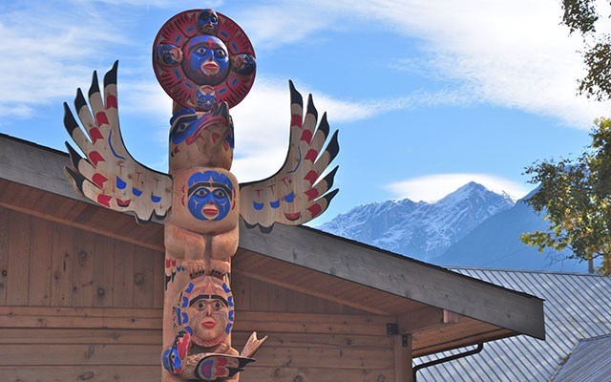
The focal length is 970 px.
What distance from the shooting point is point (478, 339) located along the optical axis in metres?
11.0

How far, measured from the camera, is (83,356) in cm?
922

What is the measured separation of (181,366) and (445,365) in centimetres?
1381

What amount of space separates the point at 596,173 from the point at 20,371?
1295 centimetres

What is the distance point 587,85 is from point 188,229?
11.8m

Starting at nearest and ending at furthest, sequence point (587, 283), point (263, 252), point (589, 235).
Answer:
1. point (263, 252)
2. point (589, 235)
3. point (587, 283)

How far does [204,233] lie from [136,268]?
2.60m

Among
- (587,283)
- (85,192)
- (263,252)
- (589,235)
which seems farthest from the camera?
(587,283)

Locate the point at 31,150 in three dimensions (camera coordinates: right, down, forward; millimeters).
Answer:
(-2403, -356, 8523)

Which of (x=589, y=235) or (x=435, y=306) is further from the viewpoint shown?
(x=589, y=235)

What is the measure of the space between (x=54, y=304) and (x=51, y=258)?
17.5 inches

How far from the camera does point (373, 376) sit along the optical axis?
1020 centimetres

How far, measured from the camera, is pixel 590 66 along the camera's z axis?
1716 centimetres

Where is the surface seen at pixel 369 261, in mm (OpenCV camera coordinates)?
(635, 692, 9562)

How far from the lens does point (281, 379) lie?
32.4 ft

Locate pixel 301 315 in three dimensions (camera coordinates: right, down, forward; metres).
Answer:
(-0.04, 1.30, 10.10)

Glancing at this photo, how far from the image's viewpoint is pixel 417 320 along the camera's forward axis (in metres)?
10.0

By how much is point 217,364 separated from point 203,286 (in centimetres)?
60

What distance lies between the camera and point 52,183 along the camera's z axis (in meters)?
8.50

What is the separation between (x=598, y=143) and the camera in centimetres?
1870

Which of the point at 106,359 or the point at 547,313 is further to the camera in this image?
the point at 547,313

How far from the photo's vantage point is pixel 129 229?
9375 mm

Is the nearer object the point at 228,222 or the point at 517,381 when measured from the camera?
the point at 228,222
